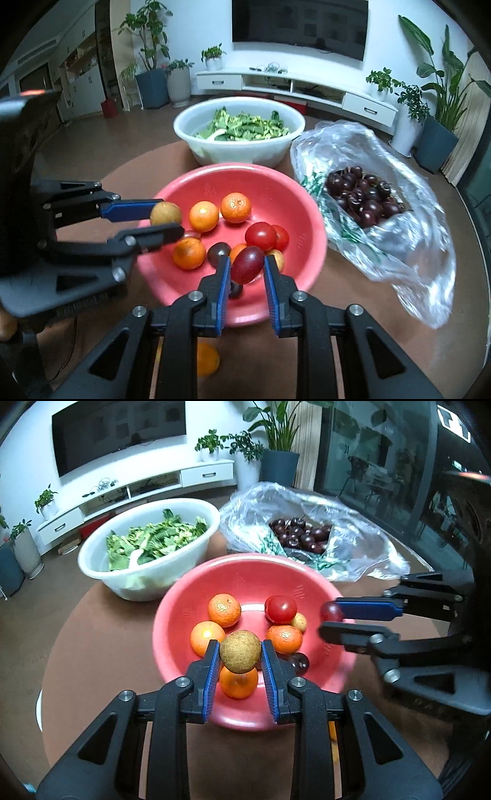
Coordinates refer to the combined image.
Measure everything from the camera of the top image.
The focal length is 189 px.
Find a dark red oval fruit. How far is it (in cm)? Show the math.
Location: (247, 265)
Edges: (235, 258), (260, 273)
Size in the image = sqrt((260 - 235)**2 + (273 - 258)**2) = 29 px
Physical size ~ 1.9 cm
Depth = focal length * physical size / size in the image = 189 * 1.9 / 29 = 12.4 cm
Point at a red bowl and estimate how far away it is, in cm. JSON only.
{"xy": [276, 190], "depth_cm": 23.4}
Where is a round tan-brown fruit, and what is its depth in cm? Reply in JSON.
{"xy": [165, 213], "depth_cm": 13.9}
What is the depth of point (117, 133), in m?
1.599
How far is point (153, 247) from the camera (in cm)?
11.6
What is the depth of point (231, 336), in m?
0.161
